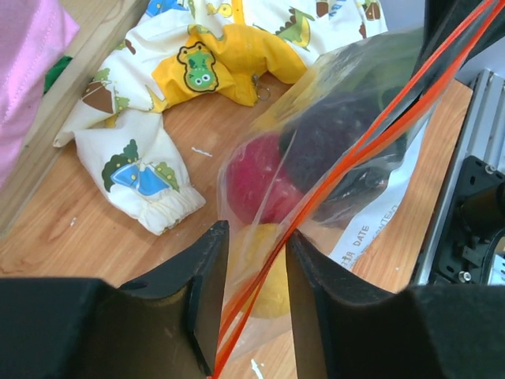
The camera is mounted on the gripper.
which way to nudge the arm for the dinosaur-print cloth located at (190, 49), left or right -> Left, as far as I can tell.
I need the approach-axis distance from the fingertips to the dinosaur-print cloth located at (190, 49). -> Roughly 10.8 inches ahead of the tips.
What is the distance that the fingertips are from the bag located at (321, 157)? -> 2.1 inches in a straight line.
